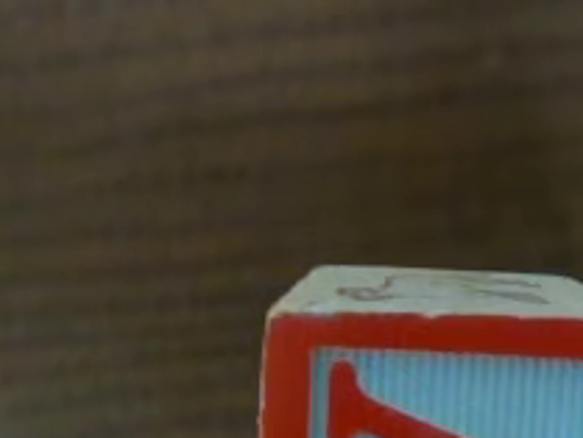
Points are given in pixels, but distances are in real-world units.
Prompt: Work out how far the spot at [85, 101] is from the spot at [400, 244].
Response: about 36 mm

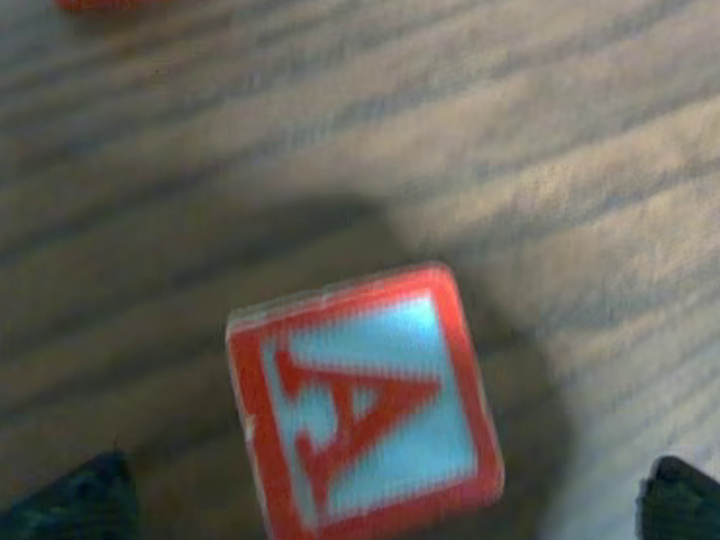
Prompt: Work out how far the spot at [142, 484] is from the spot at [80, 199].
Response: about 48 mm

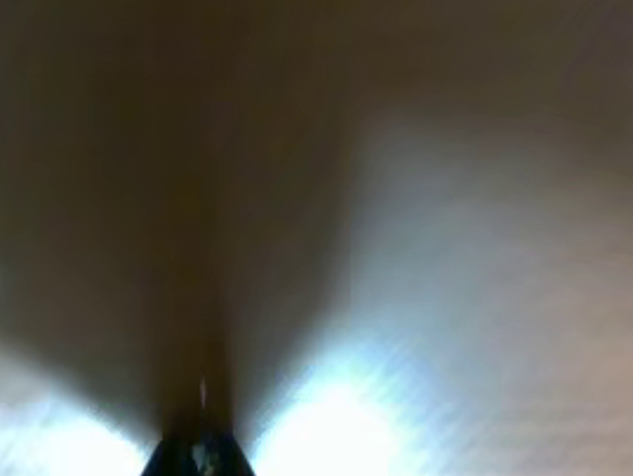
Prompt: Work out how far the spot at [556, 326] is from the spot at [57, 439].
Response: about 57 mm

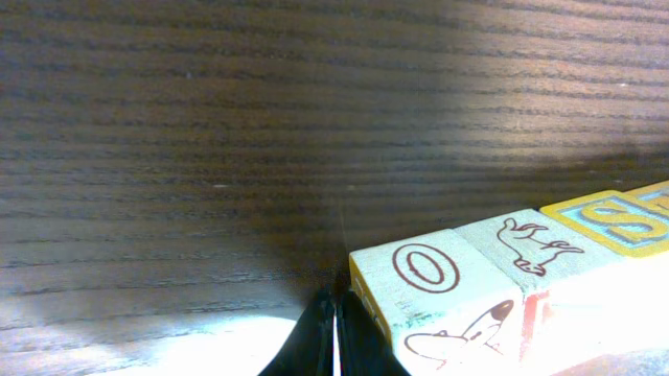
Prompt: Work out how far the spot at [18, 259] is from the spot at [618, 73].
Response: about 156 mm

